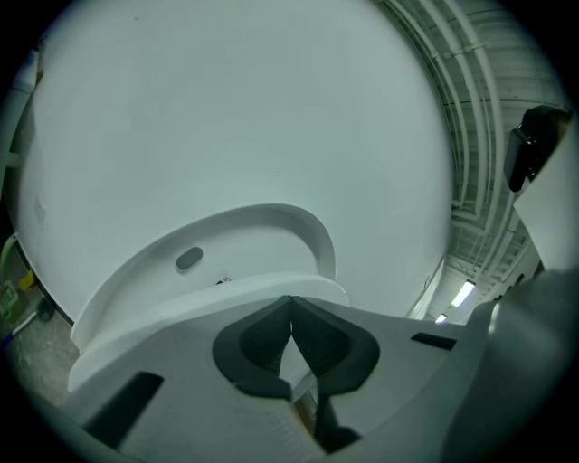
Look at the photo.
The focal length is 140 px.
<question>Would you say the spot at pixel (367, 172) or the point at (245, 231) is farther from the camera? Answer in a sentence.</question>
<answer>From the camera's viewpoint, the farther of the spot at pixel (367, 172) and the point at (245, 231) is the spot at pixel (367, 172).</answer>
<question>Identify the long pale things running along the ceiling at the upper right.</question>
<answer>They are pipes.</answer>
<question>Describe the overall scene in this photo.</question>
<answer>A wide fisheye view shows a large, smooth white surface with a curved, raised-rim section in its lower part, seen very close up. Dark gripper fingers reach in from the bottom. An industrial-looking ceiling with pipes and lights shows on the right, and some clutter sits on the floor at the far left.</answer>
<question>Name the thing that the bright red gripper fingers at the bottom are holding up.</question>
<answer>The gripper fingers are dark grey or black, not red.</answer>
